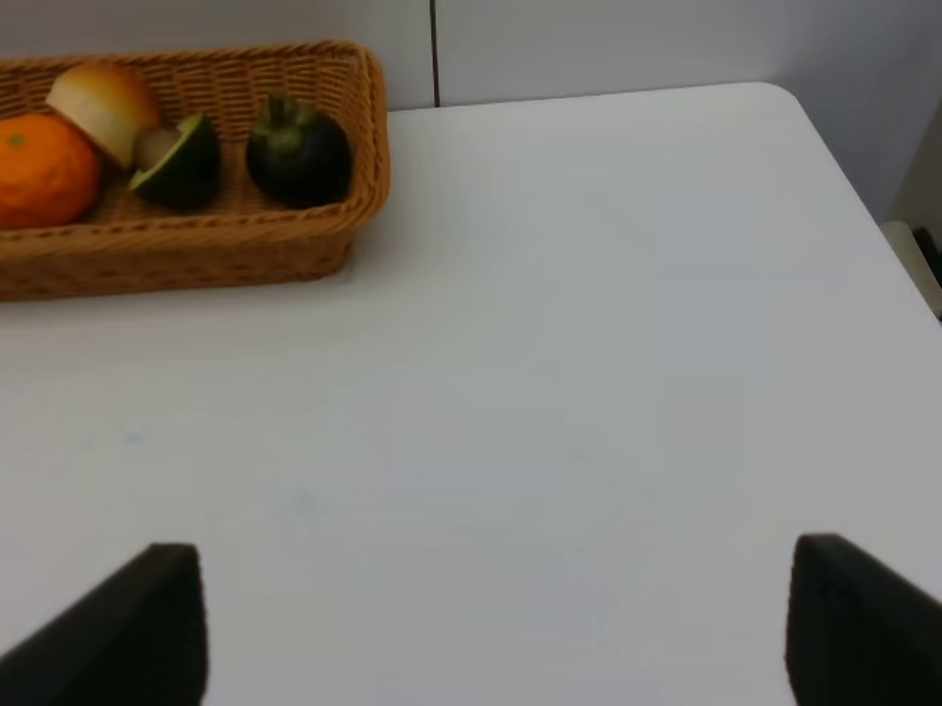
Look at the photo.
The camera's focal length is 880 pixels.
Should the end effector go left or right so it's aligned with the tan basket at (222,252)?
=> Left.
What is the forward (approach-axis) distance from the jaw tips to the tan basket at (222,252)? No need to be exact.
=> 39 cm.
